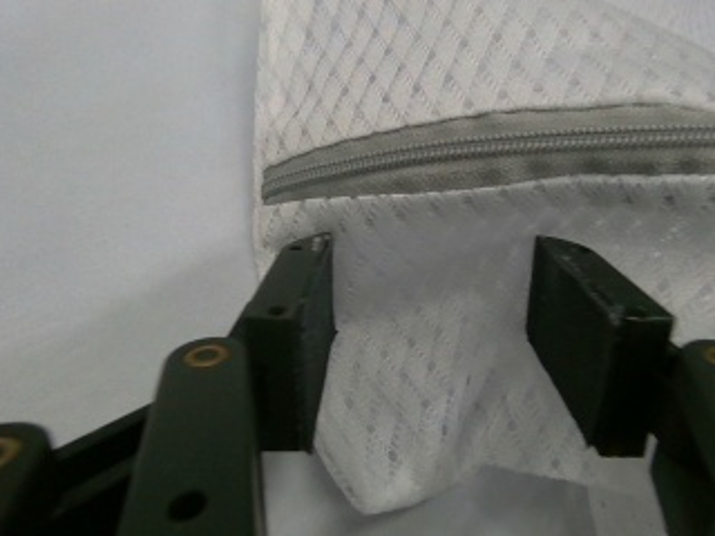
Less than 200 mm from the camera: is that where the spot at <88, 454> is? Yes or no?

yes

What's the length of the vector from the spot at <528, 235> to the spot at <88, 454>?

Around 90 mm, point to point.

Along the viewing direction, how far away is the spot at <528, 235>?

Approximately 106 mm.

